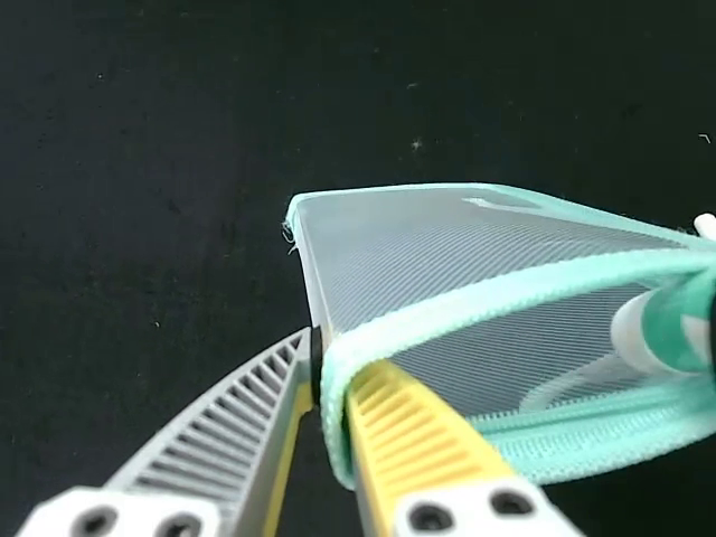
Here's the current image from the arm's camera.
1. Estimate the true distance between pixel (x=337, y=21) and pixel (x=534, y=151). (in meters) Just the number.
0.137
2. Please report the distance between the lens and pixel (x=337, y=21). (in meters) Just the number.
0.302
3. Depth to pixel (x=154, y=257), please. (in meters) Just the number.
0.269
